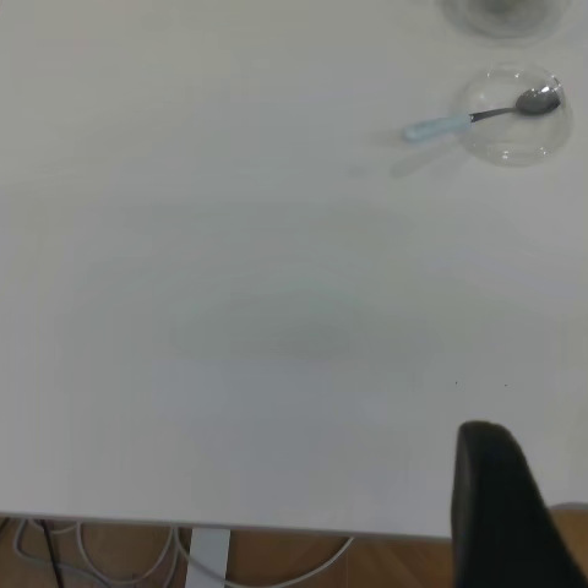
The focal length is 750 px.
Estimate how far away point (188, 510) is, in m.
0.452
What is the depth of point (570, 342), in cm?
49.2
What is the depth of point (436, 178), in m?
0.550
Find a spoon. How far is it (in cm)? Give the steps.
Pixel: (538, 101)
Endpoints: (402, 132), (559, 97)
Span in pixels = sqrt((559 - 402)^2 + (132 - 97)^2) = 161 px
True span: about 12.3 cm
Distance from the camera = focal length * true span / span in pixels = 750 * 12.3 / 161 = 57.3 cm
